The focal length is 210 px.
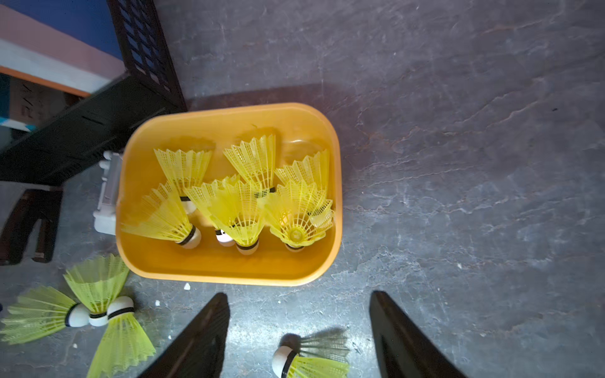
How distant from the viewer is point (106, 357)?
9.29 inches

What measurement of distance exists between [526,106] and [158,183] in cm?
43.7

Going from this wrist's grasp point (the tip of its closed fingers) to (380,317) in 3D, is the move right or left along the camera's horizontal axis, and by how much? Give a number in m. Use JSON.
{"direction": "right", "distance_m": 0.032}

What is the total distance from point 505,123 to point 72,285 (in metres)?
0.529

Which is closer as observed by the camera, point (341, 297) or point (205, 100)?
point (341, 297)

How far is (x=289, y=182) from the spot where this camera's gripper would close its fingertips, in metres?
0.133

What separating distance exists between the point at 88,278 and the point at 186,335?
0.320 metres

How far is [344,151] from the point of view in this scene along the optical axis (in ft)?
0.866

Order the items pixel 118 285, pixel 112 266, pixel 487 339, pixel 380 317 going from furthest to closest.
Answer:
pixel 112 266 → pixel 118 285 → pixel 487 339 → pixel 380 317

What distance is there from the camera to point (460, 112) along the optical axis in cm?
24.5

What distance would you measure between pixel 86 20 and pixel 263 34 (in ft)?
0.664

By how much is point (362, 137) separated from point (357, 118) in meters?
0.023

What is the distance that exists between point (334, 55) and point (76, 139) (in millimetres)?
353

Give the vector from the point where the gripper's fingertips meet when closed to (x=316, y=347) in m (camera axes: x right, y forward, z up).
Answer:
(0.020, 0.149, -0.124)

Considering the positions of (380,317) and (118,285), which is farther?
(118,285)

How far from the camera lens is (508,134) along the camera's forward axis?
23.3cm

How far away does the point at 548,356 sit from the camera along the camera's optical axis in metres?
0.205

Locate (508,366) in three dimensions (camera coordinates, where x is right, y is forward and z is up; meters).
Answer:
(0.207, 0.210, -0.168)

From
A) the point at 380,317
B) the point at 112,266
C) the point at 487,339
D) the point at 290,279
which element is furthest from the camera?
the point at 112,266

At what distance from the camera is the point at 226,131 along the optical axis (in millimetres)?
257

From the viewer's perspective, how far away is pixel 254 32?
308mm

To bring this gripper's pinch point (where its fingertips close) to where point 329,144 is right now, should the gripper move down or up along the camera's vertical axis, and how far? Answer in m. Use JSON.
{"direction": "up", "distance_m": 0.088}

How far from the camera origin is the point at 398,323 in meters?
0.074

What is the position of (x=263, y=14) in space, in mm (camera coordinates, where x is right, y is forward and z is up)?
(-51, 309, 231)

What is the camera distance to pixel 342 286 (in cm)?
24.7

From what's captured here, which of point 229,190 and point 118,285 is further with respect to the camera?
point 118,285

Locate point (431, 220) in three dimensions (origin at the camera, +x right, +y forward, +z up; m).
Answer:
(0.149, 0.238, -0.037)
